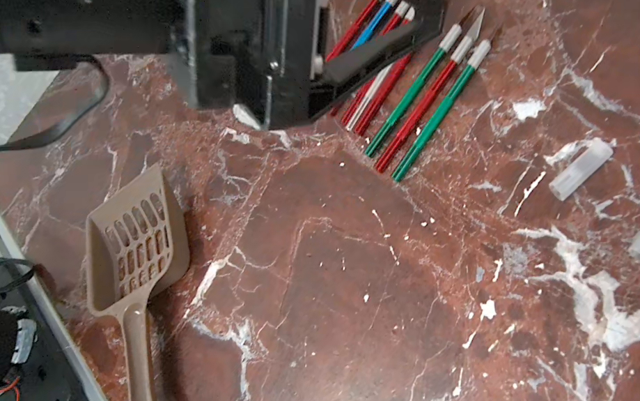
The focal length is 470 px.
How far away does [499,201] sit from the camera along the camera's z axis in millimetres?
281

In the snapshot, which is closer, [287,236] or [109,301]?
[287,236]

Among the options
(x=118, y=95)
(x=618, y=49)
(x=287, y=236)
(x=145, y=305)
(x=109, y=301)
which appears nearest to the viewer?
(x=618, y=49)

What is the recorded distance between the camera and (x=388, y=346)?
0.295m

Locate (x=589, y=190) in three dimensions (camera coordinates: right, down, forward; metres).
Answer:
(0.159, -0.005, 0.251)

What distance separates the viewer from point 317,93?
0.571 feet

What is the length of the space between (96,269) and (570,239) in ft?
1.251

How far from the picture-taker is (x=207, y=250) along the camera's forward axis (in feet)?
1.348

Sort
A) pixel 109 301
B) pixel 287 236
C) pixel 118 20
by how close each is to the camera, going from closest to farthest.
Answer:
pixel 118 20 < pixel 287 236 < pixel 109 301

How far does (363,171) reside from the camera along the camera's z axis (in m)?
0.348

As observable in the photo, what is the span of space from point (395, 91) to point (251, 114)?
0.644ft

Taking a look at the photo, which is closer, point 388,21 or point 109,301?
point 388,21

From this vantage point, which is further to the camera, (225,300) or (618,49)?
(225,300)

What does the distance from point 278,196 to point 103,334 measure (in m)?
0.186

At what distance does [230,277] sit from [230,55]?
24.4 centimetres

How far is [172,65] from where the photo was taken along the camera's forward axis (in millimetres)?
191

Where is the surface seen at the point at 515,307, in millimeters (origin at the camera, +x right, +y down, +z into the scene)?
(113, 58, 256)

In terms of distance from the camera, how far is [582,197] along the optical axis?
25.2cm

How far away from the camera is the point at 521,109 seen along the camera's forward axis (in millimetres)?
290

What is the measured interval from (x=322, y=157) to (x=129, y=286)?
196mm

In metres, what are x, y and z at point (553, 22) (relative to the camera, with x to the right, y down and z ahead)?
(0.162, -0.116, 0.295)

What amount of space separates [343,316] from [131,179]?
0.275m

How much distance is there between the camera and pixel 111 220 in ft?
1.528
